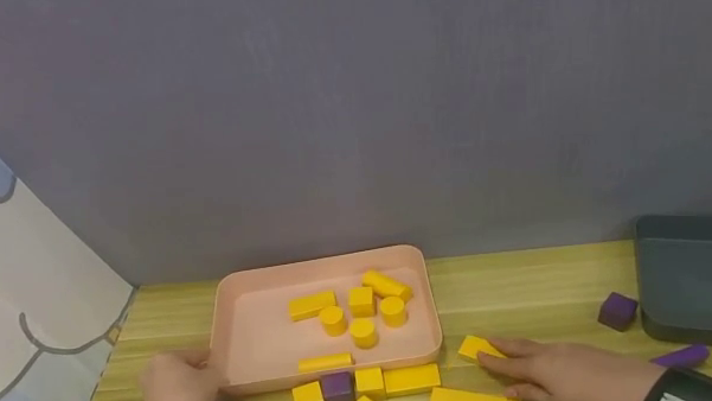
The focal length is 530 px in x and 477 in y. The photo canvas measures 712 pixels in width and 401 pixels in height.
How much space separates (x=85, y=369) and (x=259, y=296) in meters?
0.227

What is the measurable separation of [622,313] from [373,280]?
28.3cm

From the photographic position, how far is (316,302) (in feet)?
2.114

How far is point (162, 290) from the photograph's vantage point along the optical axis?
2.438 feet

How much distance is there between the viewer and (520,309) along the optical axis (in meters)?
0.596

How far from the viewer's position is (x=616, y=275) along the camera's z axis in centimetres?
62.7

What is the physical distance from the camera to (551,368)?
46.8cm

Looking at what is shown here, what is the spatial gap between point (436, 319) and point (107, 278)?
441 millimetres

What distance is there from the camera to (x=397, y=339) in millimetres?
616

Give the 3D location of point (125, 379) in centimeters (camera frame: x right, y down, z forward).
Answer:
(-28.3, 24.5, 63.7)

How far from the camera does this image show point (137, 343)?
2.229 ft

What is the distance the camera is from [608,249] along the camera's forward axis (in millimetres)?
670

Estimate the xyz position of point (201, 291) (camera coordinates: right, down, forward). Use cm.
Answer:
(-21.3, 14.0, 72.9)

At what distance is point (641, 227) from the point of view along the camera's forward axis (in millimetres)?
644

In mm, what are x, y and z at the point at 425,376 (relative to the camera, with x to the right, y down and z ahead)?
(75, 210, 555)
